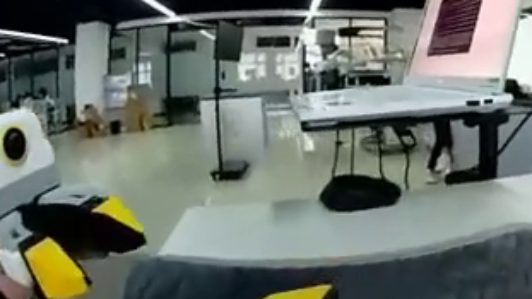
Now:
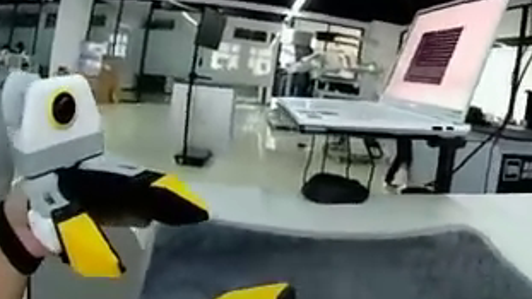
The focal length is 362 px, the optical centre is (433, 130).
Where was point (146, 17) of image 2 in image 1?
[165, 42]
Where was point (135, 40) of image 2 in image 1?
[158, 66]
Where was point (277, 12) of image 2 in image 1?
[296, 15]
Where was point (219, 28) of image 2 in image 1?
[238, 39]
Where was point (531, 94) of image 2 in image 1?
out of view
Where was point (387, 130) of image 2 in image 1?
[411, 113]
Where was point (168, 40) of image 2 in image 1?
[191, 60]
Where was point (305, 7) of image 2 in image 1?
[323, 6]
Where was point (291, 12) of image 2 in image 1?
[310, 13]
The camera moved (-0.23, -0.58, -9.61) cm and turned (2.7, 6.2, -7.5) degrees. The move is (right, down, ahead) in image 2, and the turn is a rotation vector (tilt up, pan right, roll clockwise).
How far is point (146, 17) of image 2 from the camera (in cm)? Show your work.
Match in image 1: (165, 42)
Lens distortion: too large to triangulate
Depth by eye ≈ 501.8 cm
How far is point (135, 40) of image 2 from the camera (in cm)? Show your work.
Match in image 1: (158, 66)
Lens distortion: too large to triangulate
Depth by eye ≈ 498.9 cm
